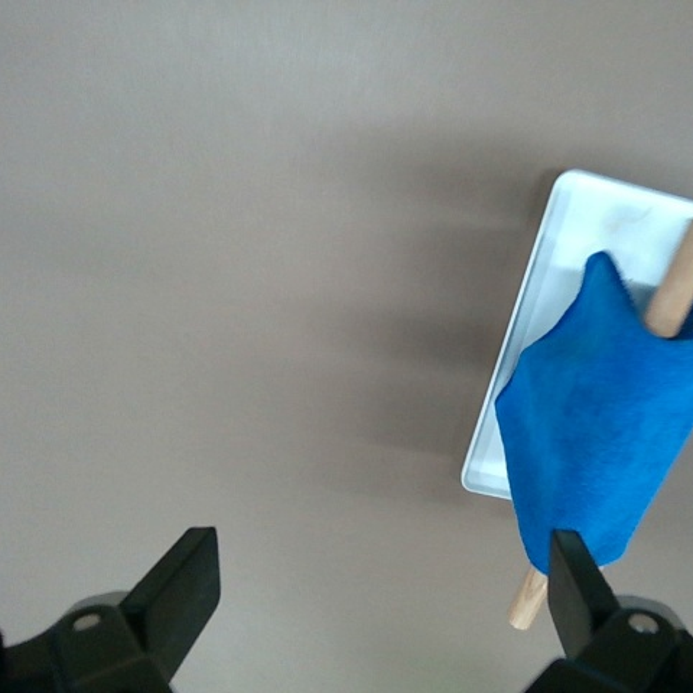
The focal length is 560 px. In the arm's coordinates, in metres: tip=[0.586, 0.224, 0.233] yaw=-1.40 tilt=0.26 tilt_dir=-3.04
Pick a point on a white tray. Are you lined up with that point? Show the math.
White tray: at (595, 212)
Going straight down, the gripper lands at: (408, 326)
Gap right in the picture ≈ 0.121 m
Gap up in the picture ≈ 0.076 m
Picture right, in the arm's axes = (cos(yaw), sin(yaw)) = (cos(-1.40), sin(-1.40)) = (0.170, -0.985)
Picture up, in the arm's axes = (-sin(yaw), cos(yaw)) = (0.985, 0.170)
Move = gap right × picture right + gap up × picture up = 0.121 × (0.170, -0.985) + 0.076 × (0.985, 0.170) = (0.095, -0.106) m
Goal = tip + move = (0.586, 0.224) + (0.095, -0.106) = (0.681, 0.118) m
Distance to move = √(0.095² + (-0.106)²) = 0.142 m
Lined up (within 0.02 m)? 0.142 ≥ 0.02, so no
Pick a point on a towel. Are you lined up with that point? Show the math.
Towel: at (598, 407)
Going straight down, the gripper lands at: (408, 326)
Gap right in the picture ≈ 0.096 m
Gap up in the picture ≈ -0.004 m
Picture right, in the arm's axes = (cos(yaw), sin(yaw)) = (cos(-1.40), sin(-1.40)) = (0.170, -0.985)
Picture up, in the arm's axes = (-sin(yaw), cos(yaw)) = (0.985, 0.170)
Move = gap right × picture right + gap up × picture up = 0.096 × (0.170, -0.985) + (-0.004) × (0.985, 0.170) = (0.012, -0.095) m
Goal = tip + move = (0.586, 0.224) + (0.012, -0.095) = (0.598, 0.129) m
Distance to move = √(0.012² + (-0.095)²) = 0.096 m
Lined up (within 0.02 m)? 0.096 ≥ 0.02, so no
